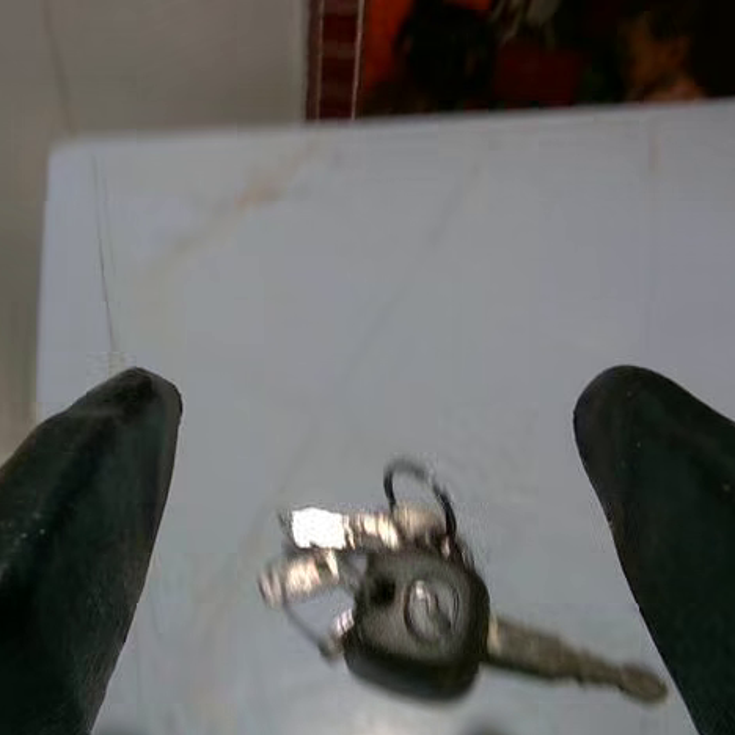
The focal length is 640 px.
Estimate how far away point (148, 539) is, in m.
0.089
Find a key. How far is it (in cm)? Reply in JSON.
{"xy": [416, 639], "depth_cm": 15.2}
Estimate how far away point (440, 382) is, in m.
0.239
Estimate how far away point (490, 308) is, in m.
0.281
